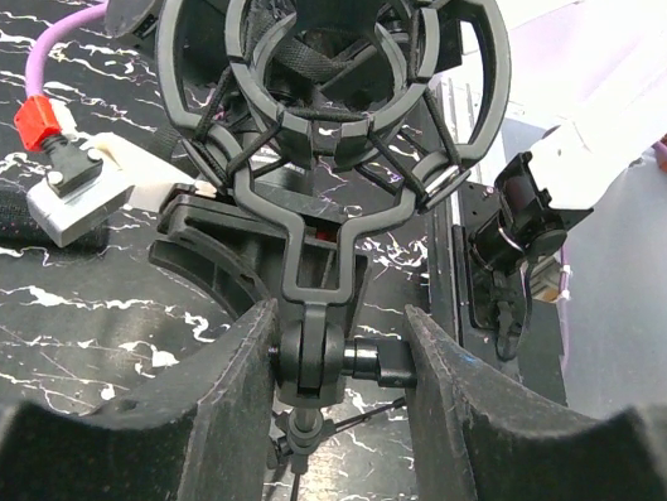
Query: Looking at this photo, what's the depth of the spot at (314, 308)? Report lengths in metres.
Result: 0.130m
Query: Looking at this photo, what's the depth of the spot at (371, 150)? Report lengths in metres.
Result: 0.138m
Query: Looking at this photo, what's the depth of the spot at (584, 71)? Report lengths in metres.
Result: 0.709m
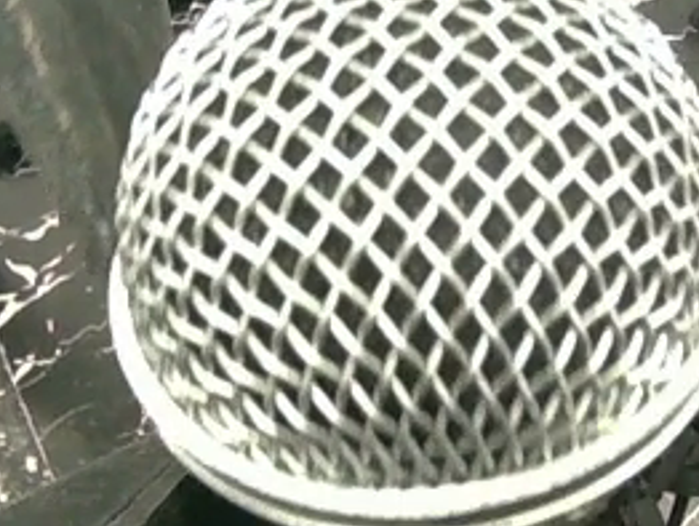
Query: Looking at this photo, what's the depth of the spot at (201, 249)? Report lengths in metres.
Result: 0.086m
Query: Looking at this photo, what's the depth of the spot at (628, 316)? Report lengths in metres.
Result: 0.085m
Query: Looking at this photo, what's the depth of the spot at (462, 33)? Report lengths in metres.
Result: 0.083m
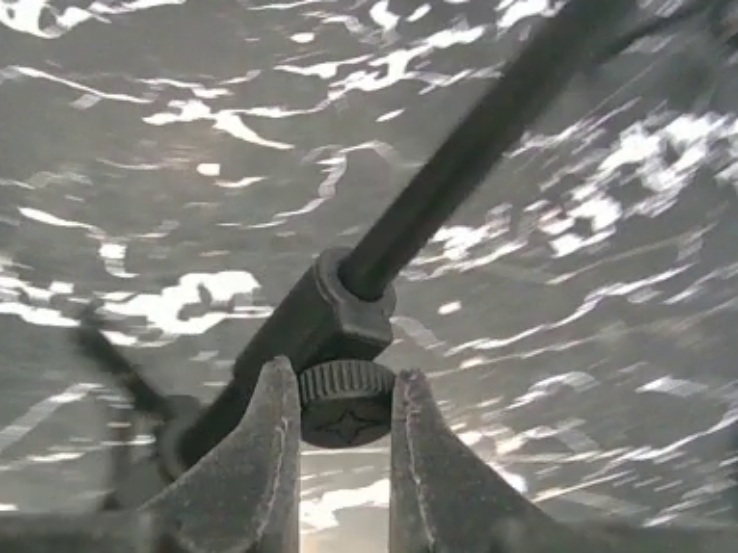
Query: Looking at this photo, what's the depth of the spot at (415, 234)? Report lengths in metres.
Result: 0.142m
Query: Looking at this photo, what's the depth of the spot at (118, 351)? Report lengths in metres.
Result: 0.304m
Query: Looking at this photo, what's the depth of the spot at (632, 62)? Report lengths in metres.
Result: 0.435m
